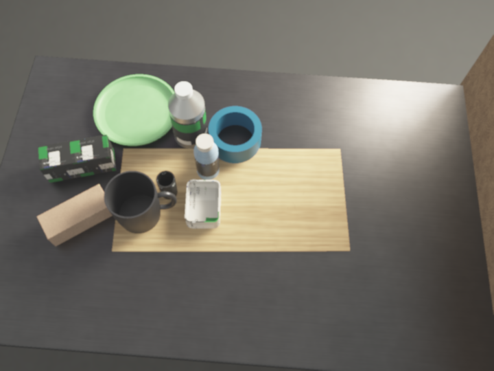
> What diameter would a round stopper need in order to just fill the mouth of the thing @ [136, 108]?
164 millimeters.
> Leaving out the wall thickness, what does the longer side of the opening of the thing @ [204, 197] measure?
80 millimeters.
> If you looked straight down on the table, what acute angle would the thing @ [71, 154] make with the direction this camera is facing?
76 deg.
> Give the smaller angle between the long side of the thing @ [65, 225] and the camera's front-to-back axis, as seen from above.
56 deg.
